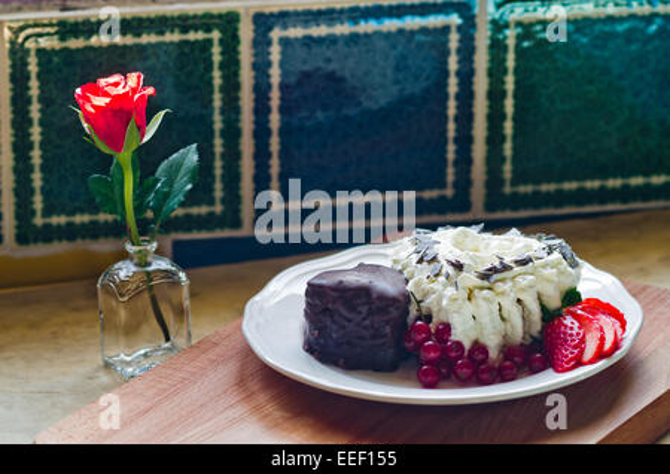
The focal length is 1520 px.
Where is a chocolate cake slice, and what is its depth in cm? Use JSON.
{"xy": [356, 316], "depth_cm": 94.6}
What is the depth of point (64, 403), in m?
1.002
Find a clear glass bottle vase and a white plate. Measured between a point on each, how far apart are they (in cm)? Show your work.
Clear glass bottle vase: pixel (143, 310), depth ≈ 103.4 cm
White plate: pixel (401, 386), depth ≈ 94.1 cm
Gap in the image plane ≈ 17.6 cm
Depth gap = 103.4 - 94.1 = 9.3 cm
Straight-line distance = sqrt(gap in the image plane^2 + depth gap^2) = sqrt(17.6^2 + 9.3^2) = 19.9 cm
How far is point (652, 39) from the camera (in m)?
1.281
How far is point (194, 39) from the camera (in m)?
1.173
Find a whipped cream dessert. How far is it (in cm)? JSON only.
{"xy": [486, 282], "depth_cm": 94.8}
